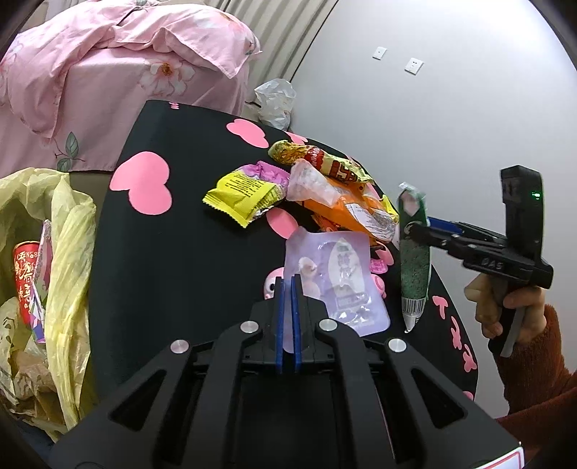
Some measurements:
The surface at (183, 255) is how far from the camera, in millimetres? 150 millimetres or so.
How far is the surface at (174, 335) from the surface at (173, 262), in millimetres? Around 52 millimetres, point to point.
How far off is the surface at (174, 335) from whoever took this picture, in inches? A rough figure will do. About 4 inches.
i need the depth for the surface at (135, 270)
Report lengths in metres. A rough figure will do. Somewhere near 0.12 metres.
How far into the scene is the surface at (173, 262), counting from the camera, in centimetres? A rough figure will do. I'd estimate 14 centimetres.
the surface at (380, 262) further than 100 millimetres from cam yep
